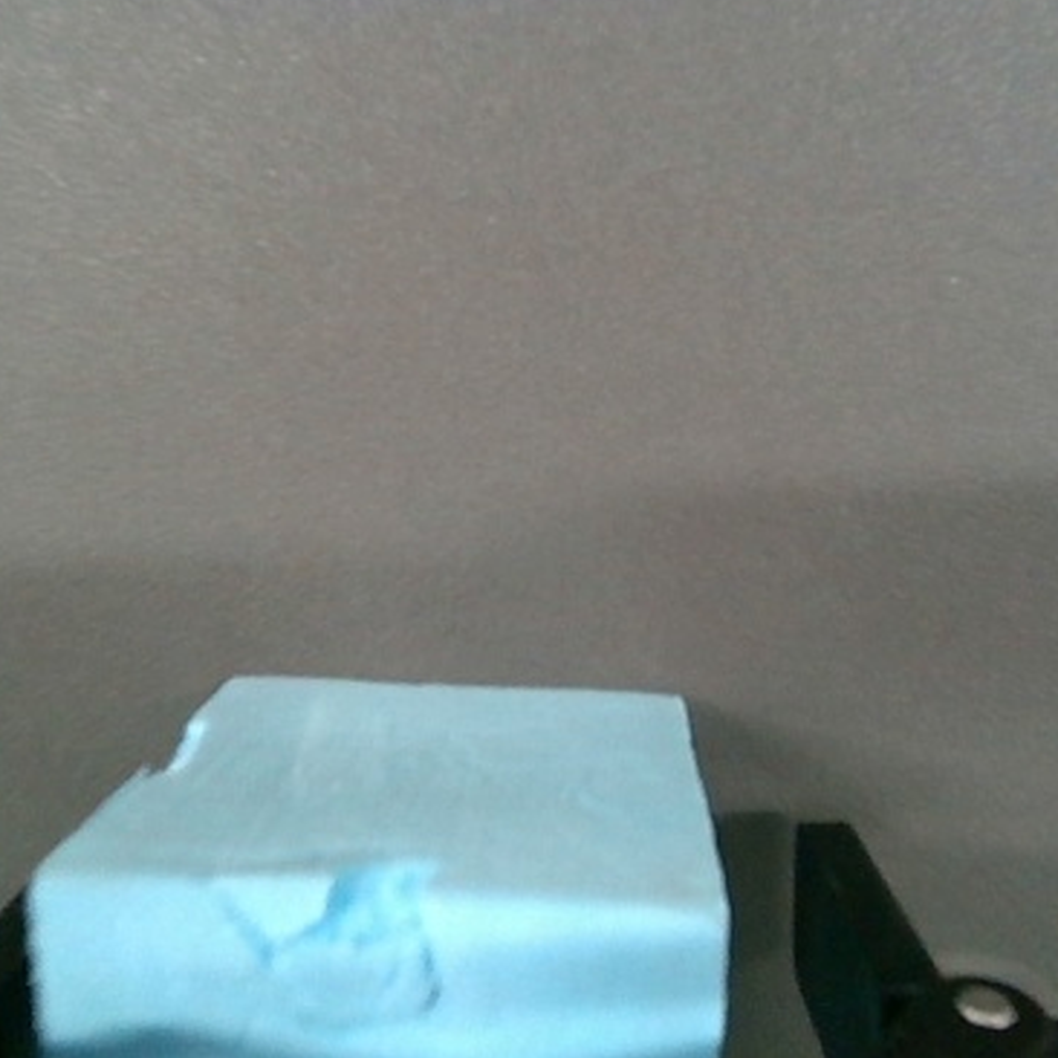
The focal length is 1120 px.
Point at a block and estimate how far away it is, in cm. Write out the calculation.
Pixel: (400, 917)
Edge pixels: (30, 917), (727, 917)
Apparent size = 727 - 30 = 697 px
Actual size ≈ 6.2 cm
Depth = focal length · actual size / apparent size = 1120 · 6.2 / 697 = 10.0 cm
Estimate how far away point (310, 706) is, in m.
0.143
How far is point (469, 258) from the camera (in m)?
0.146
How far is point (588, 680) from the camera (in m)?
0.152
